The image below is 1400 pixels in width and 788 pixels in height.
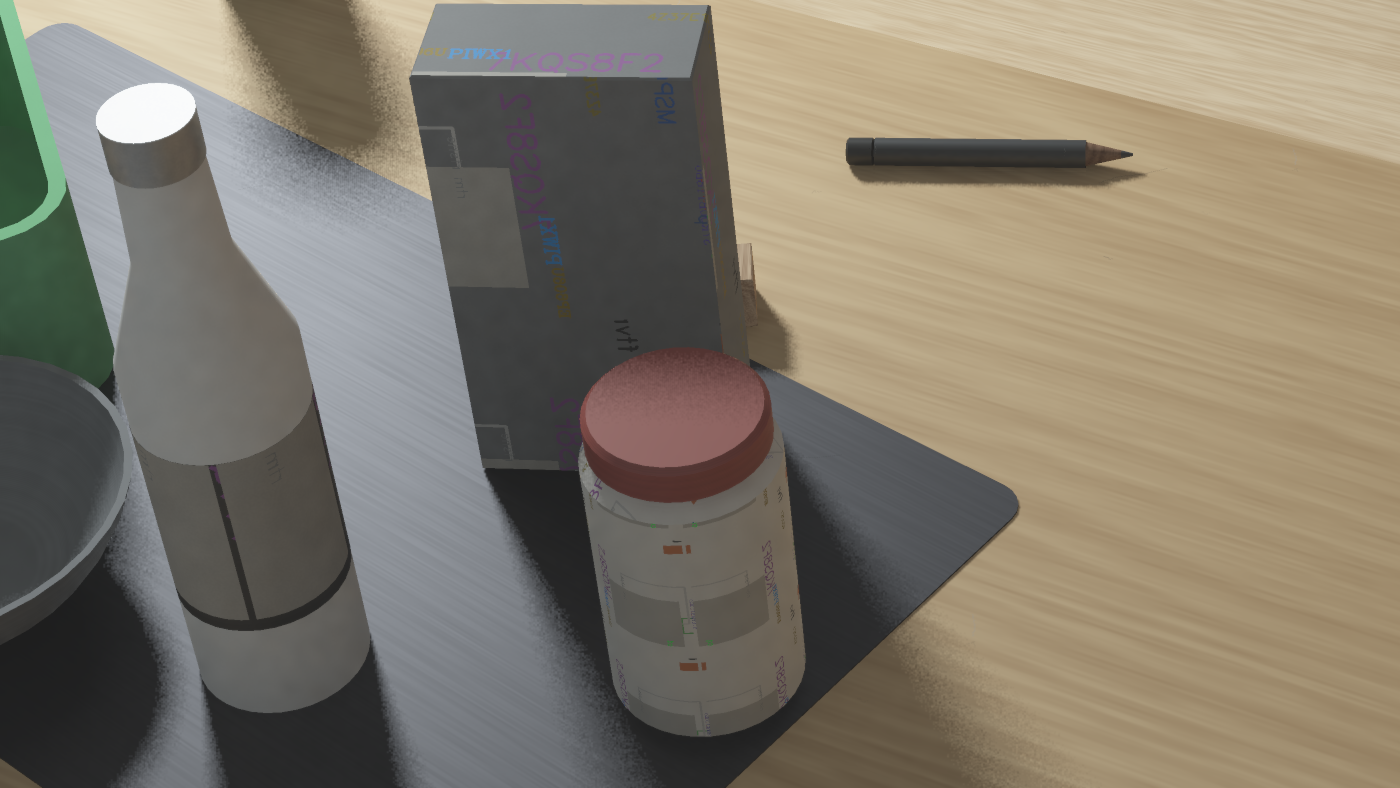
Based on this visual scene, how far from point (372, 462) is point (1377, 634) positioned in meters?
0.368

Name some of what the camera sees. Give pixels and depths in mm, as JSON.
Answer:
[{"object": "bottle", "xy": [226, 426], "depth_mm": 984}, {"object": "box", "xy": [574, 204], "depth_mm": 1062}]

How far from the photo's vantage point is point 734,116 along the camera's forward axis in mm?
1301

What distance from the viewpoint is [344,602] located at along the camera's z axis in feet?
3.478

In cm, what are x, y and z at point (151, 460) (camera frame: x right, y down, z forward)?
(-17.5, 2.1, 100.3)

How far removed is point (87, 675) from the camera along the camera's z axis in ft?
3.580

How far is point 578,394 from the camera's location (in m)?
1.120

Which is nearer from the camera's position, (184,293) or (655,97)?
(184,293)

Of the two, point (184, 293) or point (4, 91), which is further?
point (4, 91)

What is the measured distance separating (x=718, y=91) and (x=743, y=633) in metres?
0.191

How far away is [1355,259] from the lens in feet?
3.924

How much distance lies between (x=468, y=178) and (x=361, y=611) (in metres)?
0.153

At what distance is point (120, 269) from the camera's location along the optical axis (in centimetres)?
126.1

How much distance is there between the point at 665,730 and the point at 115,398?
28.9 cm

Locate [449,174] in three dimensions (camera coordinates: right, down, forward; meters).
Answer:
(-0.084, -0.074, 1.061)

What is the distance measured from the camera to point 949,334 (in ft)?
3.889

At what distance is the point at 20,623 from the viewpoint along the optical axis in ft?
3.504

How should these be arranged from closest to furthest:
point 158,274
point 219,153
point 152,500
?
1. point 158,274
2. point 152,500
3. point 219,153
